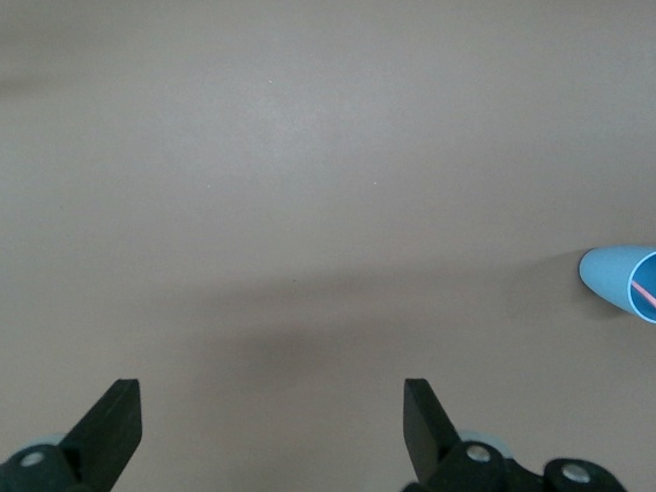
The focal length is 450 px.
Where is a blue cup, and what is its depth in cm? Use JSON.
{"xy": [610, 269], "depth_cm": 49.4}
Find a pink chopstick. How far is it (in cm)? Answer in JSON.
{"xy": [648, 296], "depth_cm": 48.3}
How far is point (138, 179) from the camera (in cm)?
54.5
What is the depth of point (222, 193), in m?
0.547
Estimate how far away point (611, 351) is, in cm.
57.2
